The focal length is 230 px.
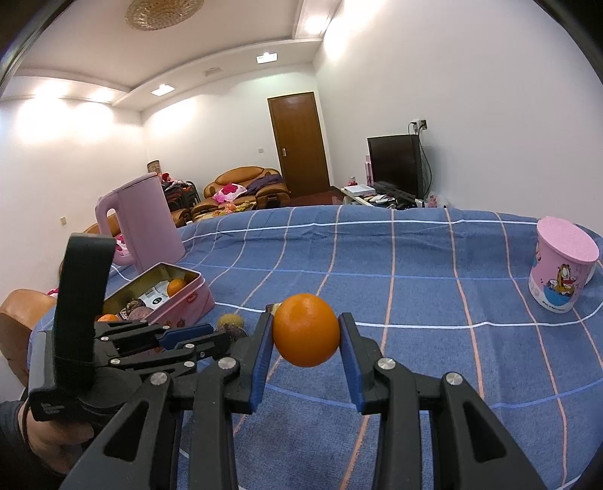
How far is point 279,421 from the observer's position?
0.143 m

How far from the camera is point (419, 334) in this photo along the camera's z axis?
0.192 meters

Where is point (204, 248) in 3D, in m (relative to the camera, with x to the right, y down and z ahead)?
(-0.223, -0.024, 0.485)

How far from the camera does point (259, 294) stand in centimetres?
30.6

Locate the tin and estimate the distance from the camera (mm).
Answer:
[189,302], 261 mm

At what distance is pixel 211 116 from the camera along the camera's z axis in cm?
350.9

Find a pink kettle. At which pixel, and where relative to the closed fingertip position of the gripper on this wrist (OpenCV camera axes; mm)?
(141, 222), offset (-352, -115, 276)

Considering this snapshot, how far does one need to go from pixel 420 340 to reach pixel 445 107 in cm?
145.0

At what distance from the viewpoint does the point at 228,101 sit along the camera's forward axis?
3.447 meters

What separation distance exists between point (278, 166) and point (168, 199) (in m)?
2.157

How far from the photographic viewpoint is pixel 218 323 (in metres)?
0.238

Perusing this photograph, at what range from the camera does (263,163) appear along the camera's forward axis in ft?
13.328

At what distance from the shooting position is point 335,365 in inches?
7.31

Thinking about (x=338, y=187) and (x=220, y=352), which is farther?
(x=338, y=187)

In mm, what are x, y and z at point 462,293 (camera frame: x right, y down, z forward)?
(187, 40, 225)

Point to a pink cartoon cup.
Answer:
[562,264]

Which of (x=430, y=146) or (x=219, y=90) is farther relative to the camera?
(x=219, y=90)

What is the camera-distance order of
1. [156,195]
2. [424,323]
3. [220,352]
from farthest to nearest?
[156,195] > [424,323] > [220,352]

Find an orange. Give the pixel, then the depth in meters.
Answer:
(306, 330), 0.104 meters

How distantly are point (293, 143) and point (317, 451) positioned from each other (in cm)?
455.2

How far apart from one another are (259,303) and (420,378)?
23.9cm
